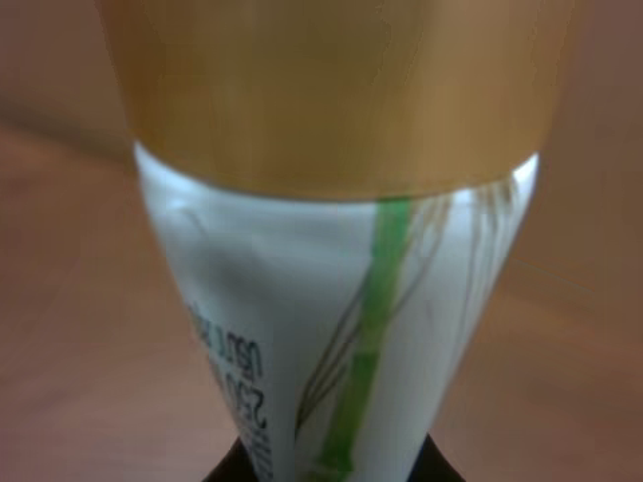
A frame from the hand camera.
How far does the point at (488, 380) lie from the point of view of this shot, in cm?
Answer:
About 44.1cm from the camera.
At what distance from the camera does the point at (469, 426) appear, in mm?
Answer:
That's 414mm.
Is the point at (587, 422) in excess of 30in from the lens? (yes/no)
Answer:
no
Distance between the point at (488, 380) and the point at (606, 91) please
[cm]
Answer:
Somewhere around 28.8cm.
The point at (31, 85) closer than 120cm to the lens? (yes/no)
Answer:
yes
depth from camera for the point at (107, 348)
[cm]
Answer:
The point at (107, 348) sits about 40.8cm away.
